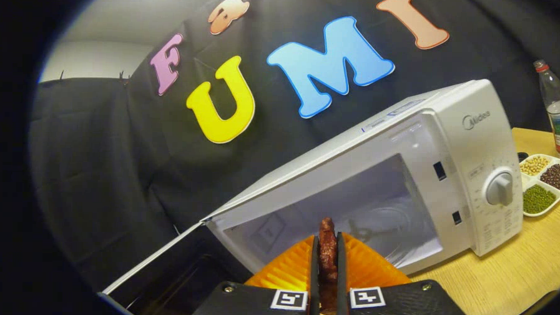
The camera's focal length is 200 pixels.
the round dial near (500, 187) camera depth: 10.5 cm
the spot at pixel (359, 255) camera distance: 10.3 cm
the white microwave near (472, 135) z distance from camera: 11.0 cm
